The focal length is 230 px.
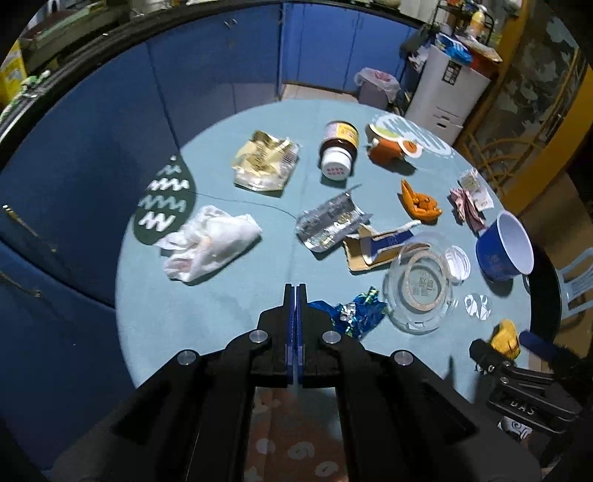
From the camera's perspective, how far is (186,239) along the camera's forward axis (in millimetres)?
182

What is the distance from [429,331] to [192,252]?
0.736 feet

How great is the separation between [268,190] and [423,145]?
275mm

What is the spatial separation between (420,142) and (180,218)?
1.214 ft

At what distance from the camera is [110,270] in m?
0.30

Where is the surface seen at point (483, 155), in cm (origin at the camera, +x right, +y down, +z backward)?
(102.5, -45.1, -86.9)

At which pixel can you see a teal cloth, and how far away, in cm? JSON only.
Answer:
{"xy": [259, 297], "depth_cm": 18.2}

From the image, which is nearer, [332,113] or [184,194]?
[184,194]

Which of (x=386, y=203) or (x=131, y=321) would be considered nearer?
(x=131, y=321)

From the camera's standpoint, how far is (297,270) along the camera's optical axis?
0.644 ft

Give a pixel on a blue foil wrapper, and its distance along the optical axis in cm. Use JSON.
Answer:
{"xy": [360, 312], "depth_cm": 15.0}

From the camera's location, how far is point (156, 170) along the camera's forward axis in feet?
1.29

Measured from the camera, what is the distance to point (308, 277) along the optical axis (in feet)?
0.64

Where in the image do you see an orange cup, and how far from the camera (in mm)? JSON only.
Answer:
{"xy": [389, 145], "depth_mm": 245}

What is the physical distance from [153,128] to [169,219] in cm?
27.9

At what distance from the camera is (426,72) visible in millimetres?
820

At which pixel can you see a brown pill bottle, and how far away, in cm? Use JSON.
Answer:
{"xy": [339, 150], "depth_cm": 22.6}

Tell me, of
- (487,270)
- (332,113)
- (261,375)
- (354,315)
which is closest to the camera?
(261,375)

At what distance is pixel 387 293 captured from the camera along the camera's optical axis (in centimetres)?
19.1

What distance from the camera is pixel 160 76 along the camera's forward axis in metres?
0.29

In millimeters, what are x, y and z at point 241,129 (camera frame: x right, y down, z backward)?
(-77, -152, -286)
